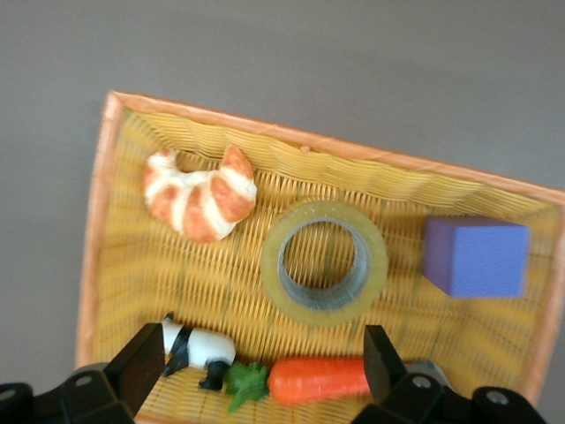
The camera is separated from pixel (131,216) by 0.320 meters.
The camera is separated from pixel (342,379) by 0.335 meters.
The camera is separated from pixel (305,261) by 0.348 meters.
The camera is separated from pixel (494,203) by 0.306 meters.
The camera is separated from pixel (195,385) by 0.338 meters.
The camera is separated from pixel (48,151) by 0.336 meters.
